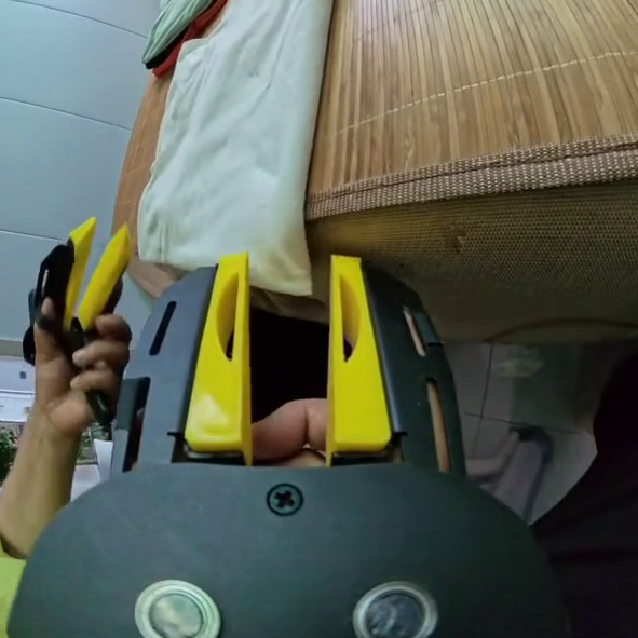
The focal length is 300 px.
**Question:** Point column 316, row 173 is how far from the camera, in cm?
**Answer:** 13.8 cm

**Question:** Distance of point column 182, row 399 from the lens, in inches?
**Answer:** 2.7 in

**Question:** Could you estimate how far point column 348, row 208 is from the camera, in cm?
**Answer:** 12.4 cm

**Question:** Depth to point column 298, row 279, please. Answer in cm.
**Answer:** 15.2 cm

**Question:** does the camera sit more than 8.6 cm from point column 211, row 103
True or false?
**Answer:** True

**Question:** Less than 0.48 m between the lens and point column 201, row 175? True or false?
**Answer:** True

